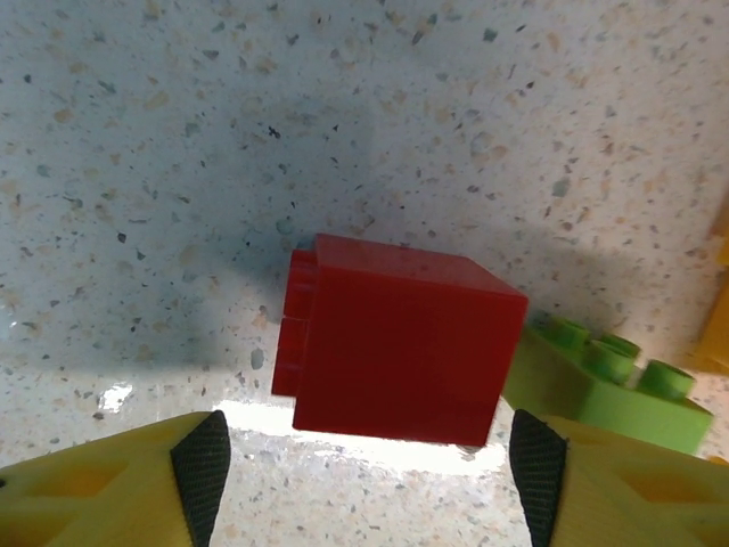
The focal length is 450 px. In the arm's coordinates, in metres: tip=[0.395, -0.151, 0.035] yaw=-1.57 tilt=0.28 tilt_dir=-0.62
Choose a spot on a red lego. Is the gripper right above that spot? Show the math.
Red lego: pixel (399, 342)
Where the gripper would land: (356, 385)
Offset right in the image ≈ 0.003 m
Offset up in the image ≈ 0.025 m
Image right, in the arm's axes = (cos(yaw), sin(yaw)) = (cos(-1.57), sin(-1.57)) = (0.001, -1.000)
Image up, in the arm's axes = (-sin(yaw), cos(yaw)) = (1.000, 0.001)
Move = offset right × image right + offset up × image up = 0.003 × (0.001, -1.000) + 0.025 × (1.000, 0.001) = (0.025, -0.003) m
Target = tip + move = (0.395, -0.151) + (0.025, -0.003) = (0.420, -0.154) m
Distance to move = √(0.025² + (-0.003)²) = 0.025 m
Lined up (within 0.02 m)? 0.025 ≥ 0.02, so no
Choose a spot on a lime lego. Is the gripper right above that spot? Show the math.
Lime lego: pixel (598, 382)
Where the gripper would land: (356, 385)
Offset right in the image ≈ 0.044 m
Offset up in the image ≈ 0.014 m
Image right, in the arm's axes = (cos(yaw), sin(yaw)) = (cos(-1.57), sin(-1.57)) = (0.001, -1.000)
Image up, in the arm's axes = (-sin(yaw), cos(yaw)) = (1.000, 0.001)
Move = offset right × image right + offset up × image up = 0.044 × (0.001, -1.000) + 0.014 × (1.000, 0.001) = (0.014, -0.044) m
Target = tip + move = (0.395, -0.151) + (0.014, -0.044) = (0.409, -0.195) m
Distance to move = √(0.014² + (-0.044)²) = 0.046 m
Lined up (within 0.02 m)? 0.046 ≥ 0.02, so no
